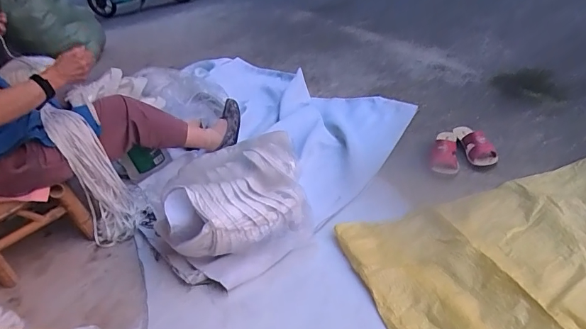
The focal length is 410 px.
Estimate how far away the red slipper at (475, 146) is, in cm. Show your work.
Edge pixels: (466, 126), (488, 166)
Physical size parallel to the image plane ≈ 14.6 cm
Size in pixels = sqrt((488 - 466)^2 + (166 - 126)^2) = 46 px
Distance from the camera = focal length * physical size / size in pixels = 410 * 14.6 / 46 = 130.1 cm
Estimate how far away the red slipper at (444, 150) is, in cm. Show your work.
Edge pixels: (445, 131), (445, 174)
Physical size parallel to the image plane ≈ 13.9 cm
Size in pixels = 174 - 131 = 43 px
Distance from the camera = focal length * physical size / size in pixels = 410 * 13.9 / 43 = 132.5 cm
